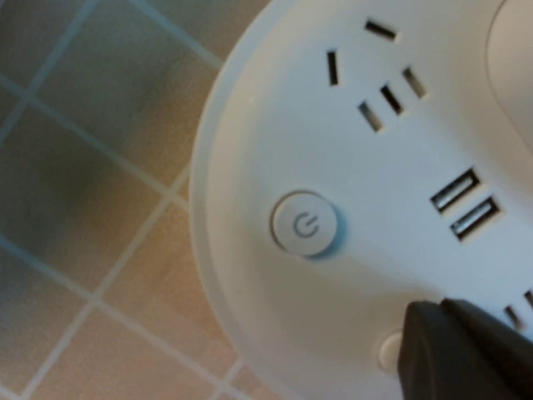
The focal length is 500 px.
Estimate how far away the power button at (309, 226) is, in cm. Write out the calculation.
Actual span: about 1.6 cm
Edge pixels: (275, 209), (334, 239)
Apparent span = sqrt((334 - 275)^2 + (239 - 209)^2) = 66 px
Distance from the camera = focal length * actual span / apparent span = 500 * 1.6 / 66 = 12.1 cm
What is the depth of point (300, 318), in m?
0.124
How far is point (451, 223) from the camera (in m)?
0.122
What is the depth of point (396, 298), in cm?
12.4
